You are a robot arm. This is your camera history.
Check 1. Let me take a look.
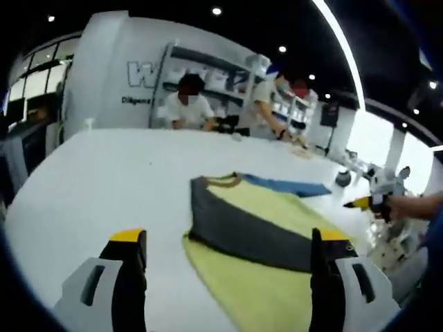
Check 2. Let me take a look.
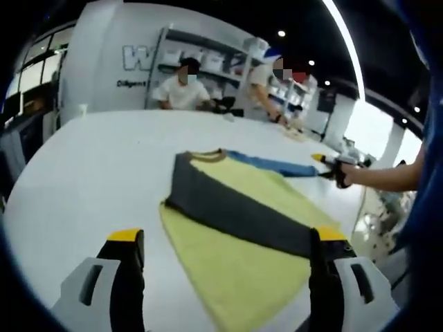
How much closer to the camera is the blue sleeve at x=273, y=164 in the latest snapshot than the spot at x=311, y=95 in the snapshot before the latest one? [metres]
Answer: 3.368 m.
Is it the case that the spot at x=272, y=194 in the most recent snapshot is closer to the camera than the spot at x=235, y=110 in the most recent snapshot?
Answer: Yes.
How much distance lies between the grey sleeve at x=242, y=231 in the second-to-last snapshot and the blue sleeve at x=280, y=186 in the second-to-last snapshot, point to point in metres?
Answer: 0.285 m.
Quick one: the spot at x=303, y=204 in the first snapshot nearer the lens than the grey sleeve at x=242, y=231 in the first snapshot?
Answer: No.
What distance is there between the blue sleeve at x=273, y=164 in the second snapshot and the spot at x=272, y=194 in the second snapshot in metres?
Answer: 0.196 m.
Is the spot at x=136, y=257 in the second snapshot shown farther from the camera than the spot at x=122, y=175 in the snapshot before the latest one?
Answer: No.
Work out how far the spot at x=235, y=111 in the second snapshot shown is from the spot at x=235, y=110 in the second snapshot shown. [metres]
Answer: 0.015 m.
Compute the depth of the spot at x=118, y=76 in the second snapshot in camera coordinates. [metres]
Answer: 1.619 m.
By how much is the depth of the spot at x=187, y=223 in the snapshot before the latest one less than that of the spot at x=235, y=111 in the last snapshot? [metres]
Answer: 1.223 m.
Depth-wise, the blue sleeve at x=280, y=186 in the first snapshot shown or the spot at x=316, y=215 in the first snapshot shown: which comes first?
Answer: The spot at x=316, y=215 in the first snapshot shown.
